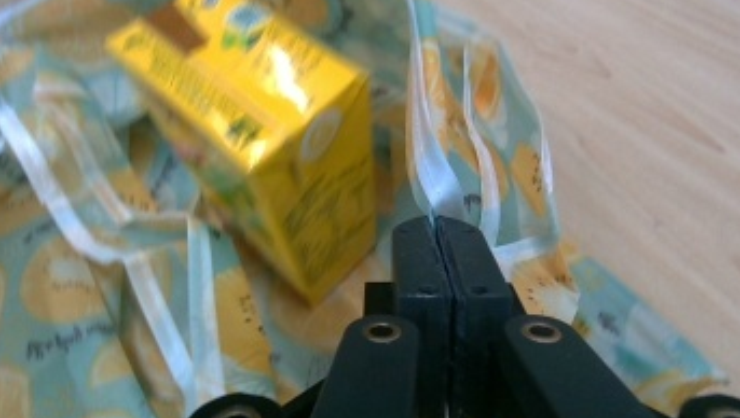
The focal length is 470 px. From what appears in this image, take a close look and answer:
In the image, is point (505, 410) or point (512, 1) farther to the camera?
point (512, 1)

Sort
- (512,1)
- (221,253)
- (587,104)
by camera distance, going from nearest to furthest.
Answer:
(221,253) → (587,104) → (512,1)

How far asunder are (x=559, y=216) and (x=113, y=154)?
0.200 m

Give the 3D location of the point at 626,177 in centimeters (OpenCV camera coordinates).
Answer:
(12.8, -1.6, 22.8)

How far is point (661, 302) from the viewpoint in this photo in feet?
0.640

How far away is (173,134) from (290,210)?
46 mm

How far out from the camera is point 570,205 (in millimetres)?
221

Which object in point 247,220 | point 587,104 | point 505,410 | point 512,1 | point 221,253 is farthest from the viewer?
point 512,1

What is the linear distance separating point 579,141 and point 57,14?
24.7 cm

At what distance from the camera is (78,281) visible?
19.2cm

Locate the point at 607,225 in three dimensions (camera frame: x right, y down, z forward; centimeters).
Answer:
(11.2, 0.8, 21.5)

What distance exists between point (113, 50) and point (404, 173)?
0.429ft

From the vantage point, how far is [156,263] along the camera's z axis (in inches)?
7.31

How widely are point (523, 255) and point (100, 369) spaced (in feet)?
0.523

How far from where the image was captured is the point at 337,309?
199mm

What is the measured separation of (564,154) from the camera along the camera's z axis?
23.6cm

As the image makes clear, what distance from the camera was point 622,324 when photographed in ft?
0.556

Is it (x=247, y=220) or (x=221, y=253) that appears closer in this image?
(x=247, y=220)

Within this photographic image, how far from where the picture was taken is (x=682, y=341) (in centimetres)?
16.4

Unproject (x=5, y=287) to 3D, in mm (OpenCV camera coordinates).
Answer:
(-147, 32, 194)

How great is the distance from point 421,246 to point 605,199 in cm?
16.4

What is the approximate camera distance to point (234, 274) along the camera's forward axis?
175 millimetres

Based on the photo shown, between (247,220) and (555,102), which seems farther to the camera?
(555,102)
